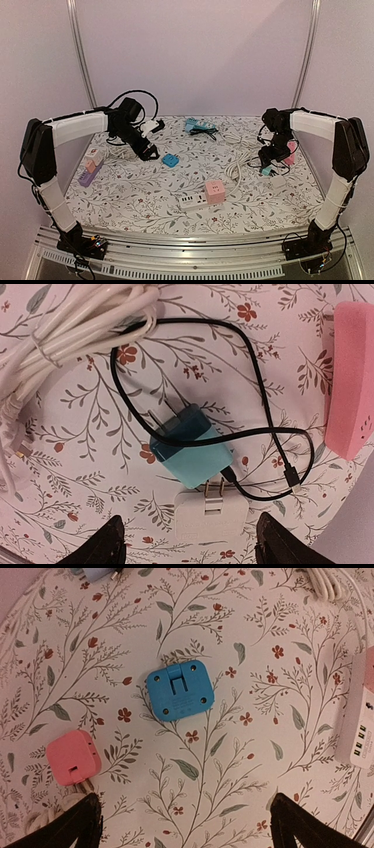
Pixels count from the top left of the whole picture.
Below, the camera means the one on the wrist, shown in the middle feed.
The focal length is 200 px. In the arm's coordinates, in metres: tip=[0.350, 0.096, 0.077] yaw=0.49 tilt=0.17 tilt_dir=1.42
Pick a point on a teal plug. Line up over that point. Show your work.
Teal plug: pixel (196, 450)
Where the gripper would land: (183, 482)
Error right in the picture ~ 0.010 m
Error up in the picture ~ 0.024 m
Picture right, in the arm's axes = (cos(yaw), sin(yaw)) = (cos(0.49), sin(0.49)) = (0.882, 0.471)
Picture up, in the arm's axes = (-sin(yaw), cos(yaw)) = (-0.471, 0.882)
Move = error right * picture right + error up * picture up = 0.010 * (0.882, 0.471) + 0.024 * (-0.471, 0.882) = (-0.002, 0.026) m
New position = tip + move = (0.350, 0.096) + (-0.002, 0.026) = (0.348, 0.122) m
Length of the move = sqrt((-0.002)**2 + 0.026**2) = 0.026 m
Lined up before the move (within 0.02 m)? 0.026 >= 0.02, so no
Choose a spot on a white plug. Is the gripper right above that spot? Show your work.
White plug: pixel (207, 520)
Where the gripper would land: (183, 482)
Error right in the picture ~ 0.019 m
Error up in the picture ~ -0.049 m
Picture right, in the arm's axes = (cos(yaw), sin(yaw)) = (cos(0.49), sin(0.49)) = (0.882, 0.471)
Picture up, in the arm's axes = (-sin(yaw), cos(yaw)) = (-0.471, 0.882)
Move = error right * picture right + error up * picture up = 0.019 * (0.882, 0.471) + (-0.049) * (-0.471, 0.882) = (0.040, -0.034) m
New position = tip + move = (0.350, 0.096) + (0.040, -0.034) = (0.390, 0.062) m
Length of the move = sqrt(0.040**2 + (-0.034)**2) = 0.052 m
Lined up (within 0.02 m)? 0.052 >= 0.02, so no
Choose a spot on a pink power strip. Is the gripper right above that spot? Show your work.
Pink power strip: pixel (350, 378)
Where the gripper would land: (183, 482)
Error right in the picture ~ 0.123 m
Error up in the picture ~ 0.074 m
Picture right, in the arm's axes = (cos(yaw), sin(yaw)) = (cos(0.49), sin(0.49)) = (0.882, 0.471)
Picture up, in the arm's axes = (-sin(yaw), cos(yaw)) = (-0.471, 0.882)
Move = error right * picture right + error up * picture up = 0.123 * (0.882, 0.471) + 0.074 * (-0.471, 0.882) = (0.074, 0.123) m
New position = tip + move = (0.350, 0.096) + (0.074, 0.123) = (0.424, 0.219) m
Length of the move = sqrt(0.074**2 + 0.123**2) = 0.144 m
Lined up (within 0.02 m)? 0.144 >= 0.02, so no
